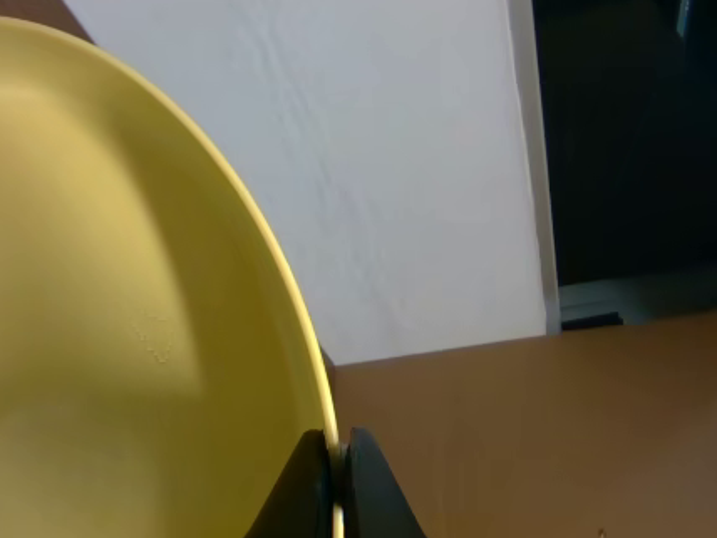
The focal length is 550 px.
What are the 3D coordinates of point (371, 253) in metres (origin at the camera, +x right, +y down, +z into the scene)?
(0.016, -0.019, 0.715)

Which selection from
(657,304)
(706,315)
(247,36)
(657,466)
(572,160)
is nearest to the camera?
(247,36)

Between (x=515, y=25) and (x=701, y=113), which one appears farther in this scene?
(x=701, y=113)

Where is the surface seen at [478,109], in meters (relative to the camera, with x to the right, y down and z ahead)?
(0.118, -0.158, 0.547)

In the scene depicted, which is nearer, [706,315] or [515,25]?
[515,25]

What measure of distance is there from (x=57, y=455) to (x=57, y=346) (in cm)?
2.7

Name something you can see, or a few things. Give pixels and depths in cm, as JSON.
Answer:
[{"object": "yellow plate", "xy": [19, 312], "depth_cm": 12.7}]

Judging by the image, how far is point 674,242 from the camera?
1080 millimetres

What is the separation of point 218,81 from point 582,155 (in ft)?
2.79

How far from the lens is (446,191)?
0.63m

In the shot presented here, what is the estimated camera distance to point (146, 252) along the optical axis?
0.12 meters

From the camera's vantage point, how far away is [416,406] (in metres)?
0.84

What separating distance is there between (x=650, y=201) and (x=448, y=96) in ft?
2.61

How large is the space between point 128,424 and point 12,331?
38 millimetres

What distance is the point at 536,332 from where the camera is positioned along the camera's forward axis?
850 mm

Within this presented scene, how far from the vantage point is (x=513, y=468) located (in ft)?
2.41

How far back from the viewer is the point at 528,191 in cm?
63.8

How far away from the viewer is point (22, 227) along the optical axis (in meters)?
0.12
